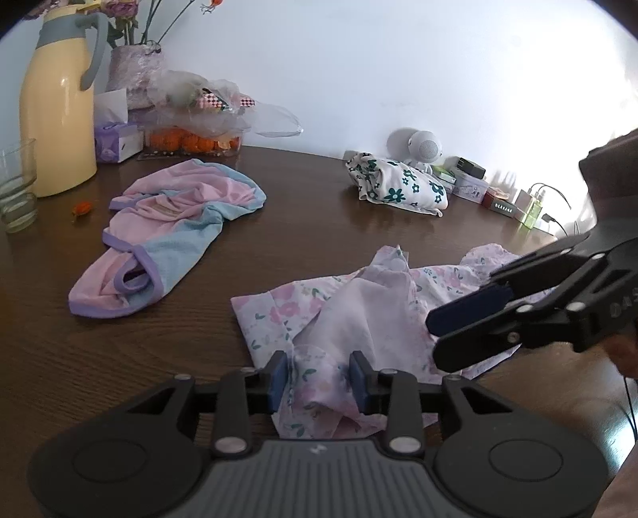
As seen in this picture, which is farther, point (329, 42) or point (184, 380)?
point (329, 42)

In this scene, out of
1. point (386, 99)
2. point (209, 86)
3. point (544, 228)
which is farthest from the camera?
point (544, 228)

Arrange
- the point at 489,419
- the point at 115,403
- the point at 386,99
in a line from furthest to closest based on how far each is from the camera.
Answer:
1. the point at 386,99
2. the point at 115,403
3. the point at 489,419

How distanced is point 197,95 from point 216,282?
14.03 inches

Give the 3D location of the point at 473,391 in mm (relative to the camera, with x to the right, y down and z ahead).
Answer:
(50, 34, 83)

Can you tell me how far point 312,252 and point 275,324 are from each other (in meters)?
0.14

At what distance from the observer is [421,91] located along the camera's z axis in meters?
0.58

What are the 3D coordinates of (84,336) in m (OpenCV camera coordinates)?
(-0.175, 0.037, 0.168)

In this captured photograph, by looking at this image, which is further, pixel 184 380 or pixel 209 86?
pixel 209 86

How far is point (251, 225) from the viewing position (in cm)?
33.3

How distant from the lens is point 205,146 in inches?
19.43

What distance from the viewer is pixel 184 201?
295 millimetres

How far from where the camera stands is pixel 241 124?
0.46m

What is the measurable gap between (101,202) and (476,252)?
50.7cm

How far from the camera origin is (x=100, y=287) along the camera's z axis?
189 mm

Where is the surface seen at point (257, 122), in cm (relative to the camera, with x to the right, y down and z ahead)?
(-11.9, -32.0, 50.6)

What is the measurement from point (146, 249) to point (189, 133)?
364mm

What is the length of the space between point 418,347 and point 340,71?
64.2 cm

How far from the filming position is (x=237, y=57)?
1.617ft

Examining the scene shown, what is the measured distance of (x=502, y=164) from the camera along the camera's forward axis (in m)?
0.70

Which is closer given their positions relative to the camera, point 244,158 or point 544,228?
point 244,158

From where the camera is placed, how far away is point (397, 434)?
6.3cm

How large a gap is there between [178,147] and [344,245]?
15.95 inches
